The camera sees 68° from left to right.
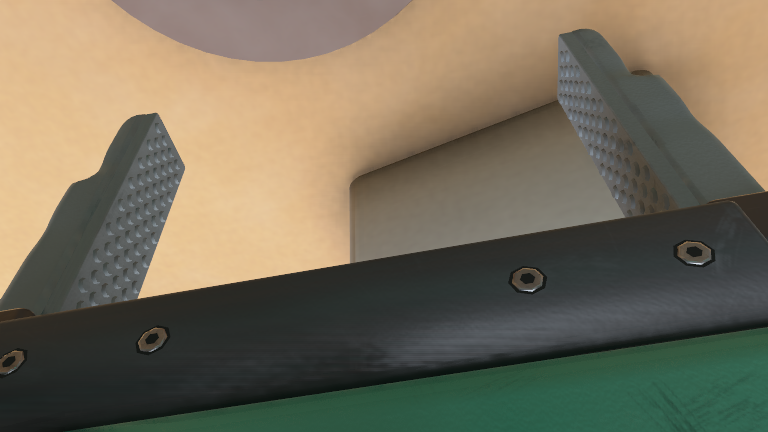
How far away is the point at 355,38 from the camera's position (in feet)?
0.941

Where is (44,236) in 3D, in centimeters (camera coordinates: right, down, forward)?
(-7.3, 0.4, 12.3)

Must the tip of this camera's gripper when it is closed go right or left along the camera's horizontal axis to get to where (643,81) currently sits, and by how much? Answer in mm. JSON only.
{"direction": "right", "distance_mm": 64}

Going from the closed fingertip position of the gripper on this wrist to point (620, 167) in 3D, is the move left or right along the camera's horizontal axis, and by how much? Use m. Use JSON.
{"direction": "right", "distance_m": 0.057}

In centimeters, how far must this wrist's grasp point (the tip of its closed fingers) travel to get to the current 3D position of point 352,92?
18.4

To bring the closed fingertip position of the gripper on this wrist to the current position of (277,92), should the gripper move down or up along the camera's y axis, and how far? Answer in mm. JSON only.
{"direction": "up", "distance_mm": 42}

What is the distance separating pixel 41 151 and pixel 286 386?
358 millimetres

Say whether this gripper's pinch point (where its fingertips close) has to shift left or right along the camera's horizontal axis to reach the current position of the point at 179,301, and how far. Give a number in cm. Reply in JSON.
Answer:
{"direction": "left", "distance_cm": 2.2}

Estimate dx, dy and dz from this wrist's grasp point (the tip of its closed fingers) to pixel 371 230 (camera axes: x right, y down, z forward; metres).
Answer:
(0.000, 0.040, 0.170)

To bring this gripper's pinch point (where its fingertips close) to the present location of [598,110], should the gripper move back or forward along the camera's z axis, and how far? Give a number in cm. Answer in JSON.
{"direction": "back", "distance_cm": 3.5}

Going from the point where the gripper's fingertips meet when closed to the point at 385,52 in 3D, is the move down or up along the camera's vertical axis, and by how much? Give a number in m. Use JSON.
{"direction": "up", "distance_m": 0.062}

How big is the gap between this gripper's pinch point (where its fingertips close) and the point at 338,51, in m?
0.173

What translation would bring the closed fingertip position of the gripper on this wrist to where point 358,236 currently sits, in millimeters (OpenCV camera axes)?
(-8, 44, 171)

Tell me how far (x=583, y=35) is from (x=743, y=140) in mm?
298

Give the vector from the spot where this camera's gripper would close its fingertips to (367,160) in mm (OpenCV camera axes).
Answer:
(-4, -5, 211)

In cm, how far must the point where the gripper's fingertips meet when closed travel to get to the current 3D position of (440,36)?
17.7

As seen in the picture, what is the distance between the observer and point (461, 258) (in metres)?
0.078

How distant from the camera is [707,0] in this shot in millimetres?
314

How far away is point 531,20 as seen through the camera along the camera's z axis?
0.316 m

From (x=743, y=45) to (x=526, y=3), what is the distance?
5.32 inches
